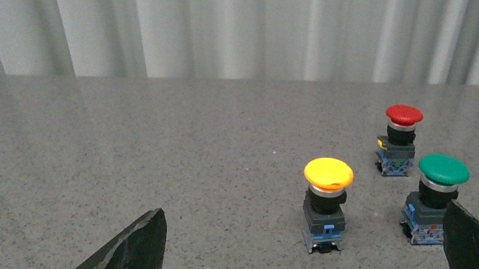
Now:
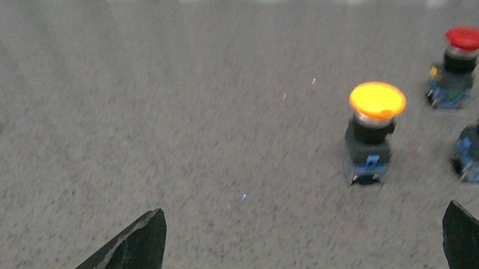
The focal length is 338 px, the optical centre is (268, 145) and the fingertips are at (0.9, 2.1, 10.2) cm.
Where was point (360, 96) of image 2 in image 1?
[312, 170]
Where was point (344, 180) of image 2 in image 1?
[304, 249]
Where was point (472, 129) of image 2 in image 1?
[415, 196]
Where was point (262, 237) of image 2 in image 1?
out of view
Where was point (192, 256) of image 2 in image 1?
out of view
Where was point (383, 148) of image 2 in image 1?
[337, 217]
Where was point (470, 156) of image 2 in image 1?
[415, 221]
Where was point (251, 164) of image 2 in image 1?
[215, 237]
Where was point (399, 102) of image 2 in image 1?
[347, 174]
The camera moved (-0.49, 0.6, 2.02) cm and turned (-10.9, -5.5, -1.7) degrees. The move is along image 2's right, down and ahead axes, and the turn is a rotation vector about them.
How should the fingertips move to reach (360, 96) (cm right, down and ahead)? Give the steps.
In image 1: (312, 170)
Lens distortion: small
With the camera's turn undone = (312, 170) rotated by (10.9, 5.5, 1.7) degrees = (346, 107)
Disparity in x = 346 - 360 = -14 px
Pixels from centre = 346 - 268 = 78 px
Depth = (focal length · move right - pixels from centre · move ahead) / disparity = (338 · (-0.49) - 78 · 2.02) / (-14) = (-165.62 - 157.56) / (-14) = -323.18 / (-14) = 23.1 cm
Right of the camera = (x - centre x) · depth / focal length = (360 - 268) · 23.1 / 338 = 6.3 cm
Down from the camera = (y - centre y) · depth / focal length = (96 - 145) · 23.1 / 338 = -3.3 cm
From the fingertips = (right, down, depth) - fingertips = (6.3, -3.3, 23.1) - (0.9, 2.1, 10.2) = (5.4, -5.4, 12.9) cm
If I closed now, would that point be between the fingertips? no
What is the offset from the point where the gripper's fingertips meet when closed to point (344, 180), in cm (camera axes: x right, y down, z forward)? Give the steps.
In image 1: (304, 249)
Lens distortion: small
With the camera's turn undone = (304, 249) rotated by (10.9, 5.5, 1.7) degrees = (333, 184)
Disparity in x = 333 - 344 = -11 px
Pixels from centre = 333 - 268 = 65 px
Depth = (focal length · move right - pixels from centre · move ahead) / disparity = (338 · (-0.49) - 65 · 2.02) / (-11) = (-165.62 - 131.3) / (-11) = -296.92 / (-11) = 27.0 cm
Right of the camera = (x - centre x) · depth / focal length = (344 - 268) · 27.0 / 338 = 6.1 cm
Down from the camera = (y - centre y) · depth / focal length = (180 - 145) · 27.0 / 338 = 2.8 cm
From the fingertips = (right, down, depth) - fingertips = (6.1, 2.8, 27.0) - (0.9, 2.1, 10.2) = (5.2, 0.7, 16.8) cm
If I closed now, would that point be between the fingertips? no
